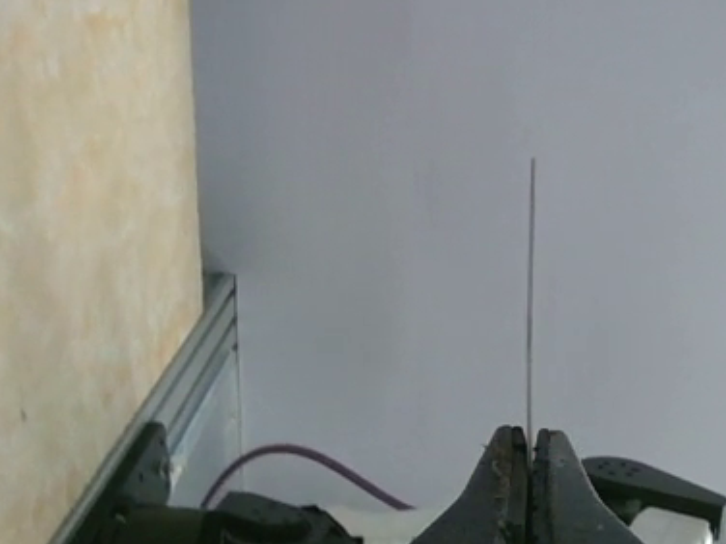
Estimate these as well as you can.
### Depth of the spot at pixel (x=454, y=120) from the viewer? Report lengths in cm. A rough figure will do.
72 cm

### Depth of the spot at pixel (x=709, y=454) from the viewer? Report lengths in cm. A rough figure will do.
81 cm

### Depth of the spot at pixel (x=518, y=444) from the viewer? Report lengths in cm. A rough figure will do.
13 cm

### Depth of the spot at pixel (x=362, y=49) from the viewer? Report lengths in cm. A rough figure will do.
71 cm

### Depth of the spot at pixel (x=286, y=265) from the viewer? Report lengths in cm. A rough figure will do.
80 cm

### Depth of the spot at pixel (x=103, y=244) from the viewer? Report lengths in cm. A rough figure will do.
53 cm

